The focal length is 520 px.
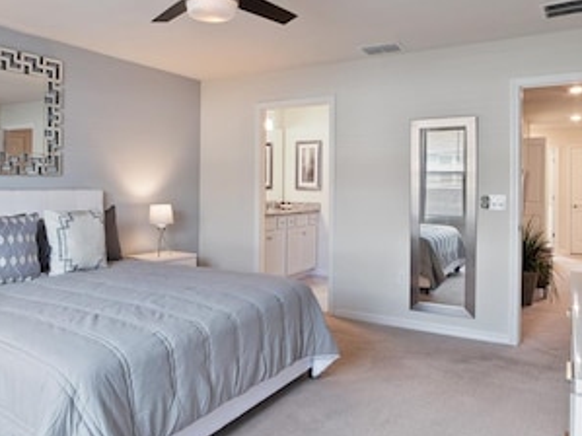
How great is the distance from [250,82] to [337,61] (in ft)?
3.38

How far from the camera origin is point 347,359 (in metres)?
4.05

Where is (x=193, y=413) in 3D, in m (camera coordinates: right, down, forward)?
(-0.46, 0.87, 2.33)

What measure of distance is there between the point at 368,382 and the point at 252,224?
249cm

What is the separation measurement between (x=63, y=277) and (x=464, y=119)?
11.5ft

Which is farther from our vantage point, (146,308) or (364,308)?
(364,308)

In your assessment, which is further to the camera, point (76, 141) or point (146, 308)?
point (76, 141)

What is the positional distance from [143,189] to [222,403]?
308 centimetres

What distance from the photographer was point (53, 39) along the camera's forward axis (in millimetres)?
4034

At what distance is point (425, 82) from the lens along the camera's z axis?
190 inches

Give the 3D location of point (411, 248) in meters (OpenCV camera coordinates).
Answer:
(1.05, 0.26, 4.96)

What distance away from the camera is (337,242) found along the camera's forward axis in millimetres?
5308

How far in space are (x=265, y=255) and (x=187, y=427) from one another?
3.76 m

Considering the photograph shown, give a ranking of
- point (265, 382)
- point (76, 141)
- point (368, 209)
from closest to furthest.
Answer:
point (265, 382) → point (76, 141) → point (368, 209)

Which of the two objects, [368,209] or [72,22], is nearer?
[72,22]

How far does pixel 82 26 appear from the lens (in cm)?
371

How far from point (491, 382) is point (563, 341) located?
1.38 m

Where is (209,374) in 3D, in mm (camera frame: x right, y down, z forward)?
(-404, 733, 2442)

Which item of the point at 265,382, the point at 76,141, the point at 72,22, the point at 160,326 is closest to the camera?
the point at 160,326

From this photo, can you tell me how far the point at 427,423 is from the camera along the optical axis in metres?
3.05

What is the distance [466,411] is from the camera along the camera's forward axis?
128 inches

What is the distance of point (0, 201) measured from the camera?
365 centimetres

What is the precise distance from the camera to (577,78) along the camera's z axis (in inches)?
170
